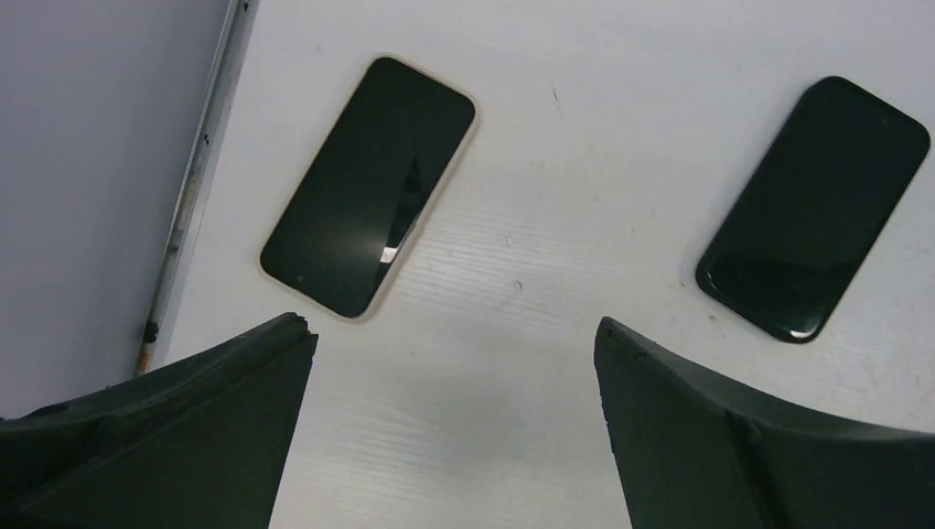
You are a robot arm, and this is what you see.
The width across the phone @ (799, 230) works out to 8 cm.
